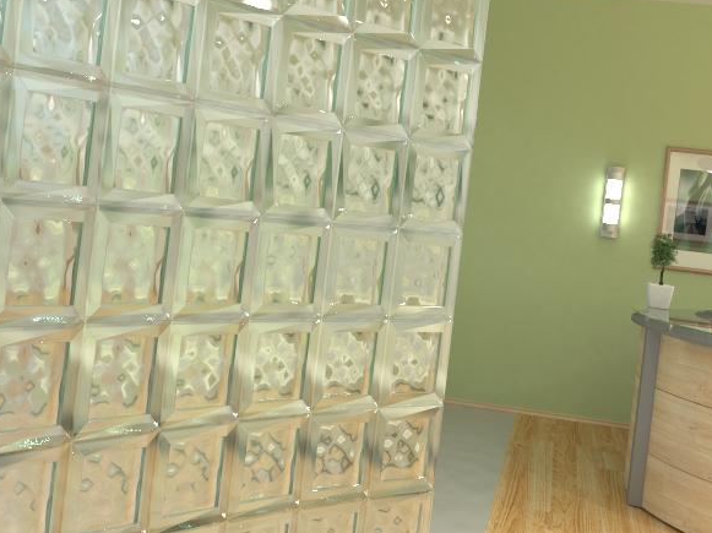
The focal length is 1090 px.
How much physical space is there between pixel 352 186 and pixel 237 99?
37cm

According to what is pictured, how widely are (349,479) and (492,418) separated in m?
6.48

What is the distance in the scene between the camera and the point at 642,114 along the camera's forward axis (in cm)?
877

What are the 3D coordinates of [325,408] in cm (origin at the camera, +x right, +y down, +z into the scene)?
(-6, 30, 233)

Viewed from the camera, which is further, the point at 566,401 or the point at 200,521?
the point at 566,401

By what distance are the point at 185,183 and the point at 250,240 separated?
204 mm

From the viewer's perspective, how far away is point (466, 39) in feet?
8.09

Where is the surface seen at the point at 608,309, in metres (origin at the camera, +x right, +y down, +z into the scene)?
(2.07, 0.35, 8.90)

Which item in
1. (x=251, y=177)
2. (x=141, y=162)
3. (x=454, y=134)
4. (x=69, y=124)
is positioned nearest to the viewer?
(x=69, y=124)

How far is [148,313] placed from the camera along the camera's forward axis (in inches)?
76.9

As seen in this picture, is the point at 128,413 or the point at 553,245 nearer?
the point at 128,413

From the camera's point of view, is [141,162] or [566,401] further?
[566,401]

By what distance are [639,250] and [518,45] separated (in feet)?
6.42

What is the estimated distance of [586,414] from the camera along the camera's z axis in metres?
8.97

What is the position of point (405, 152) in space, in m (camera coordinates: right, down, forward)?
(0.11, -0.25, 2.39)

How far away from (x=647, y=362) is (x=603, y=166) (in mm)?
2788

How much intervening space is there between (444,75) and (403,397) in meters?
0.73

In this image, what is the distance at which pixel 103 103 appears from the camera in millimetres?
1808

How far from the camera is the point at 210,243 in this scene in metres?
2.05

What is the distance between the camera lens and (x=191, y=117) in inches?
77.4

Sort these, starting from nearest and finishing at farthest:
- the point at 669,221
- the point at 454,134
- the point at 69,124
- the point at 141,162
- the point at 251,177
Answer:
1. the point at 69,124
2. the point at 141,162
3. the point at 251,177
4. the point at 454,134
5. the point at 669,221

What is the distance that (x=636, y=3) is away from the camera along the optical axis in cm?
874

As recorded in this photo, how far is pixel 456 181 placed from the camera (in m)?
2.50
